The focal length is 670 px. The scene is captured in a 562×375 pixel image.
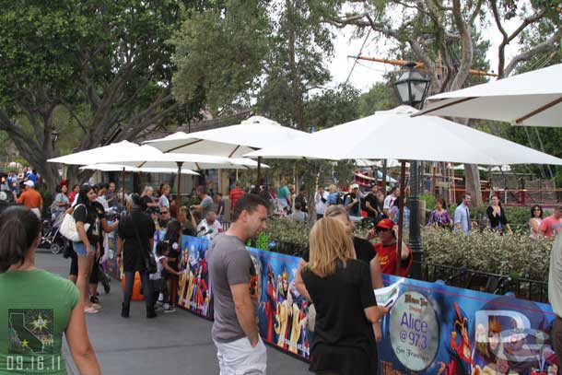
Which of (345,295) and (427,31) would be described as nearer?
(345,295)

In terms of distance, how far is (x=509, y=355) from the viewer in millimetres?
4891

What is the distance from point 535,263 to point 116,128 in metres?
31.1

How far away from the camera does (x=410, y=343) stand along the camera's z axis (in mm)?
6023

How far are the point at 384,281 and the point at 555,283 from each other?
2.20 m

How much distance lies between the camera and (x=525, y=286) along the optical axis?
6.03 meters

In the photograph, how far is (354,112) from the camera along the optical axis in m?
17.7

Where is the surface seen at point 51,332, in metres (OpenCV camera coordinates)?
(-0.99, 0.62, 2.89)

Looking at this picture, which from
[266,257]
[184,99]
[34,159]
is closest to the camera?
[266,257]

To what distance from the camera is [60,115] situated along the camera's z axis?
2021 inches

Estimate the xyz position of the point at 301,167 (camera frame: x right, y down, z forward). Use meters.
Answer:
(0.54, -0.53, 17.42)

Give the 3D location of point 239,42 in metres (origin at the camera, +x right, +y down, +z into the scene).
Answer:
(-1.10, -3.80, 17.64)

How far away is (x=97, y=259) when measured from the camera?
33.8 feet

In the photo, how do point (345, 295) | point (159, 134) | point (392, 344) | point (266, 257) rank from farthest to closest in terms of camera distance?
1. point (159, 134)
2. point (266, 257)
3. point (392, 344)
4. point (345, 295)

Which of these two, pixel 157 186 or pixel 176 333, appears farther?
pixel 157 186

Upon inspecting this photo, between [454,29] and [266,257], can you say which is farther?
[454,29]

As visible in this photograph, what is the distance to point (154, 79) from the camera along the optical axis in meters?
30.2

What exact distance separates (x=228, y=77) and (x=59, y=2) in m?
10.6

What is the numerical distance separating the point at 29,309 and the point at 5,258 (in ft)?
0.79

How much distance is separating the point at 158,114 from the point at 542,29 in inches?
642

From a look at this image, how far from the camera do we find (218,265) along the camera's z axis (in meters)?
4.30

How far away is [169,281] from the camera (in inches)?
427

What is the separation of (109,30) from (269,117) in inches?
461
